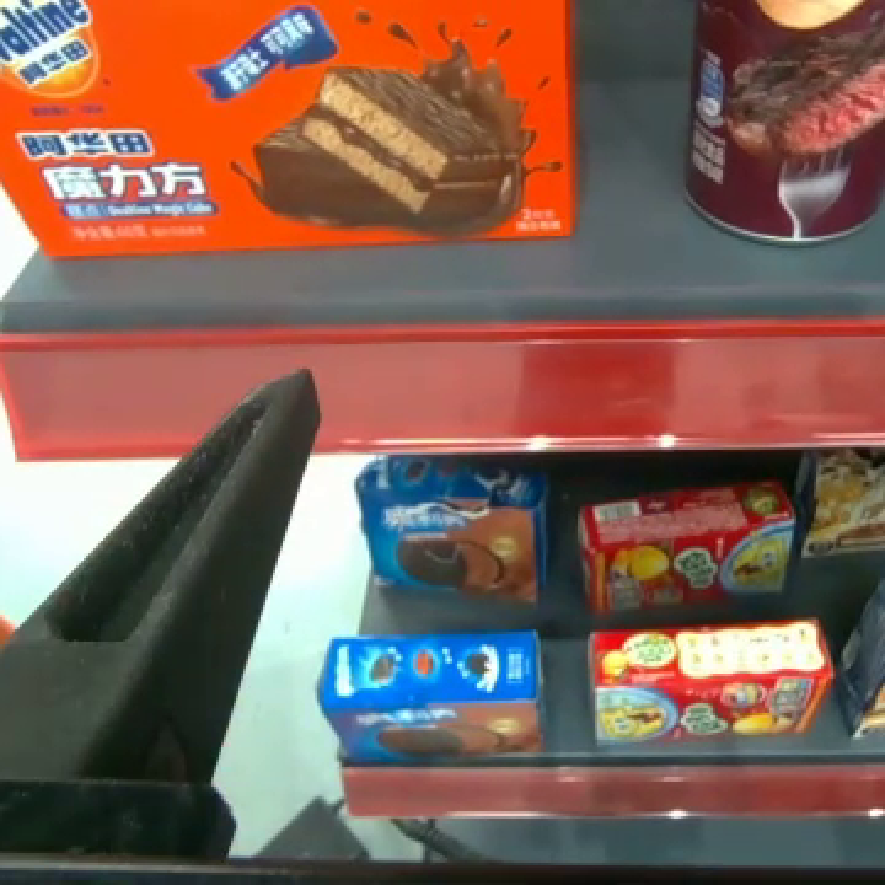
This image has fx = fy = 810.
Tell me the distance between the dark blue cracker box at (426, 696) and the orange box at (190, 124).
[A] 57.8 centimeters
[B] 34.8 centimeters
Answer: B
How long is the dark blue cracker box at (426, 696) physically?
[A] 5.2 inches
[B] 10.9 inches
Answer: A
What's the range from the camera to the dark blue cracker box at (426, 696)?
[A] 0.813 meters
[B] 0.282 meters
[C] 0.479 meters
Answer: C
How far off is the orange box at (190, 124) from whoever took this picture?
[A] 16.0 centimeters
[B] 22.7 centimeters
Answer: B
